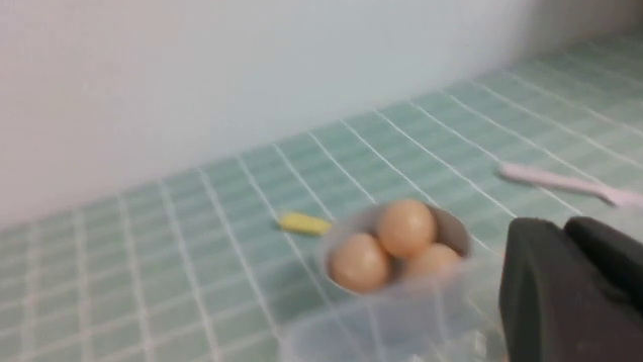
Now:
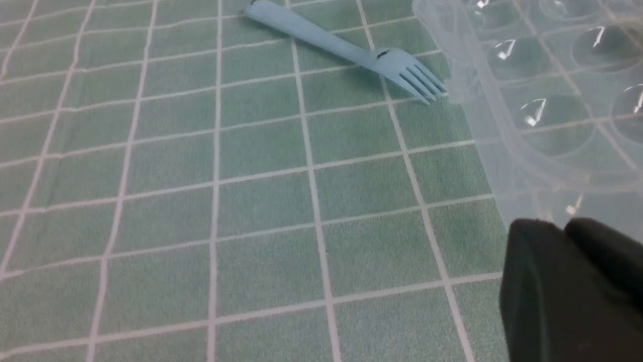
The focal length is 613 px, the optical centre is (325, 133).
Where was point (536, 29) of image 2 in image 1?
out of view
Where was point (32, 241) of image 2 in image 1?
out of view
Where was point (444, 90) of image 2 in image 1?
out of view
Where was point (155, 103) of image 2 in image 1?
out of view
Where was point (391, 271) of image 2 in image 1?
out of view
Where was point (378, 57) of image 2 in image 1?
out of view
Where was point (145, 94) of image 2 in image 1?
out of view
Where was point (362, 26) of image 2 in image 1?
out of view
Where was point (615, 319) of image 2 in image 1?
on the gripper
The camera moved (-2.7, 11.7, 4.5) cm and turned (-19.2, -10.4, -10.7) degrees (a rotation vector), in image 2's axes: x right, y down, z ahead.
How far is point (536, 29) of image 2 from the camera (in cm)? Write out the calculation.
Same point in image 1: out of view, so can't triangulate
Depth ≈ 36.7 cm
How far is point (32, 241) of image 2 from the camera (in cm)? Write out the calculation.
Same point in image 1: out of view, so can't triangulate
Depth ≈ 29.7 cm
